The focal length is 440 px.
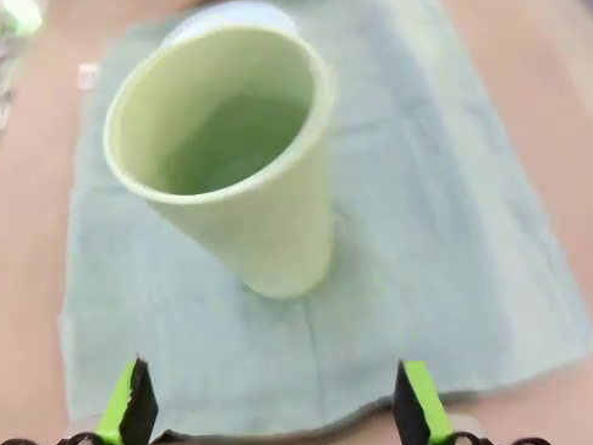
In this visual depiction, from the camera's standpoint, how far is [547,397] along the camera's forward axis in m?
0.237

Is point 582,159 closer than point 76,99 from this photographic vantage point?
Yes

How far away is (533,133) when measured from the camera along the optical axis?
317 mm

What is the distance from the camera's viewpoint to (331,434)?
23.1 cm

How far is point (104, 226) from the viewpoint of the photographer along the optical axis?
319mm

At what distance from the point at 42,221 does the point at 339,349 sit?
0.949ft

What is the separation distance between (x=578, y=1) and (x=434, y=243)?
1.178 feet

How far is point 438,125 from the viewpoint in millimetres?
307

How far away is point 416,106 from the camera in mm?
320

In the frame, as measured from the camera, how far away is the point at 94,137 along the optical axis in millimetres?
360

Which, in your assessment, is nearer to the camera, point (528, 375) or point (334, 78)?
point (528, 375)

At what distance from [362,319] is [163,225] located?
16.2 cm

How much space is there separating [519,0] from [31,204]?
53.5cm

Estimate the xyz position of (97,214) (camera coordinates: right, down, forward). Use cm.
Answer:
(-15.6, -0.7, 32.4)

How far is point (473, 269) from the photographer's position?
0.260m

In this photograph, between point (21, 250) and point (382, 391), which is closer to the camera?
point (382, 391)

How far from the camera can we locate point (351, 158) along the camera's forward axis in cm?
31.8

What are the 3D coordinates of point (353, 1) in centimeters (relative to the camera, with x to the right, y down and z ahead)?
(5.6, -20.8, 38.1)

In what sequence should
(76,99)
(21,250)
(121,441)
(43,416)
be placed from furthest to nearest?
1. (76,99)
2. (21,250)
3. (43,416)
4. (121,441)

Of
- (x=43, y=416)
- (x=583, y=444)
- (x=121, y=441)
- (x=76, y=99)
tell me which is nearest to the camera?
(x=121, y=441)

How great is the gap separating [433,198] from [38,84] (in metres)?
0.459

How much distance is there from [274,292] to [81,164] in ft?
0.685

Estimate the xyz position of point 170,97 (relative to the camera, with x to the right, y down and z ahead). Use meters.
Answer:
(-0.053, -0.054, 0.180)
